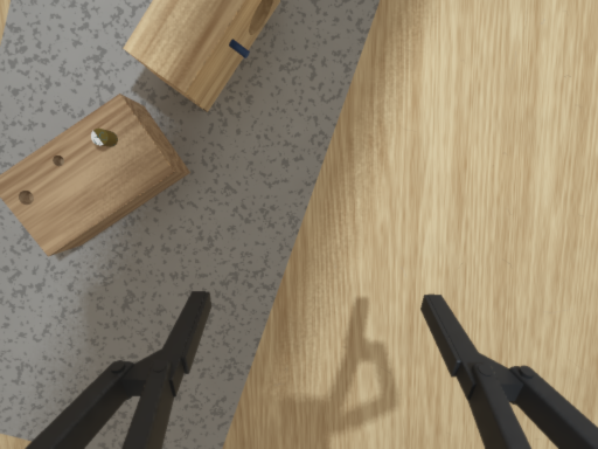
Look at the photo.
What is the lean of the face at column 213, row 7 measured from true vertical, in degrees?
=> around 90 degrees
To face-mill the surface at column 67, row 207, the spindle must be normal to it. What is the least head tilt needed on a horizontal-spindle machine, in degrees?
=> around 90 degrees
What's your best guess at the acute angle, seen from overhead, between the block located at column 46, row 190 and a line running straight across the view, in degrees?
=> around 33 degrees
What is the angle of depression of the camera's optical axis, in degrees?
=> around 81 degrees
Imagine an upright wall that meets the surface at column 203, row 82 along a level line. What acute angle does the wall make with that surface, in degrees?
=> around 0 degrees
